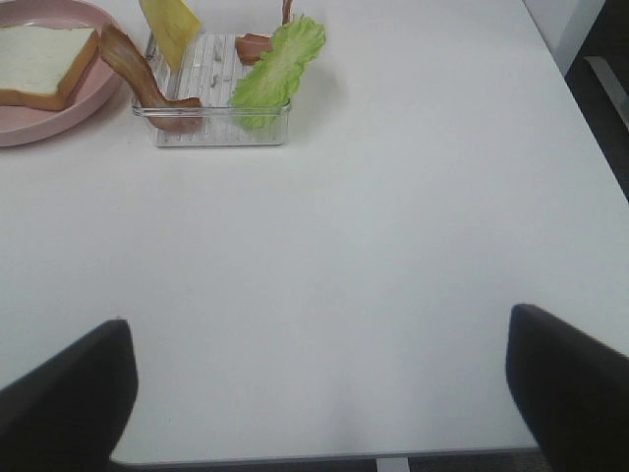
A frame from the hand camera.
Work out how much the end effector should move sideways and vertically to point at the lettuce near x=269, y=86. Use a full sentence.
Answer: The lateral and vertical move bringing the gripper in line with the lettuce near x=269, y=86 is 3.2 centimeters left and 2.6 centimeters up.
From the jaws, how far left or right is the plate near x=23, y=123? Use a full sentence.
Answer: The arm's lateral step to align the jaws with the plate near x=23, y=123 is 25.7 centimeters left.
Is the gripper going to be short of the lettuce near x=269, y=86 even after moving 20 centimeters in the direction it points? Answer yes or no.
Answer: Yes.
How far ahead, along the approach direction, is the plate near x=23, y=123 from the gripper fingers? Use a full sentence.
Answer: Counting only the direction the gripper points, the plate near x=23, y=123 is ahead of the jaw tips by 35.7 centimeters.
